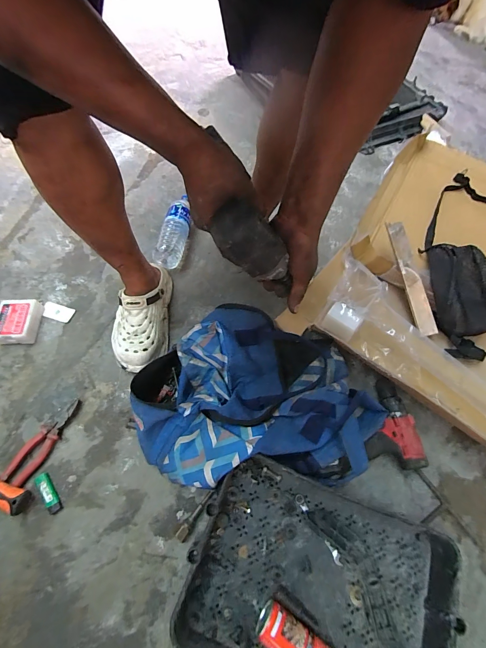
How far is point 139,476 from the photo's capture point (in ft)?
2.07

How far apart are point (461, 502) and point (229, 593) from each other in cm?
49.4

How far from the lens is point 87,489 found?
612 mm

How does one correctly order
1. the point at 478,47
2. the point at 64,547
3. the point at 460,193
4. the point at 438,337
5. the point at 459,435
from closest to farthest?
1. the point at 64,547
2. the point at 459,435
3. the point at 438,337
4. the point at 460,193
5. the point at 478,47

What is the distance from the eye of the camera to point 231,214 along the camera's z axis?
347 millimetres

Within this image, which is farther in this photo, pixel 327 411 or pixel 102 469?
pixel 102 469

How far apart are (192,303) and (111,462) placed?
1.360 ft

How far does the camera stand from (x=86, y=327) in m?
0.78

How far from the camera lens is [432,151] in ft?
3.30

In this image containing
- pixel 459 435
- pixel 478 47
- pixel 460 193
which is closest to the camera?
pixel 459 435

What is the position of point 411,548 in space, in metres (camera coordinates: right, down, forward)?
(0.300, 0.399, 0.537)

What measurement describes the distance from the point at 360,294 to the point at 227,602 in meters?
0.67

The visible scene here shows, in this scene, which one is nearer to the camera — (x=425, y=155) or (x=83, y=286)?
(x=83, y=286)

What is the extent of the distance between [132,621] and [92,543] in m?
0.14

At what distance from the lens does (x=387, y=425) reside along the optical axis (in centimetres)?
65.0

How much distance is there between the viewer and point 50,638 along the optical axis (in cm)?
51.9

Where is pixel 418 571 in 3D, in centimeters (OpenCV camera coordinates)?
(30.5, 43.0, 52.5)

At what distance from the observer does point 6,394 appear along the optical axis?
2.253ft

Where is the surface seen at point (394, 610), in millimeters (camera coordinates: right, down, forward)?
(253, 477, 504)

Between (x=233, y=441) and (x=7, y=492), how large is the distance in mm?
447

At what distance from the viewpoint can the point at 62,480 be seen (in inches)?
24.40

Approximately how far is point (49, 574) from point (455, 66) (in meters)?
2.23

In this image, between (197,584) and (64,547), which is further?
(64,547)
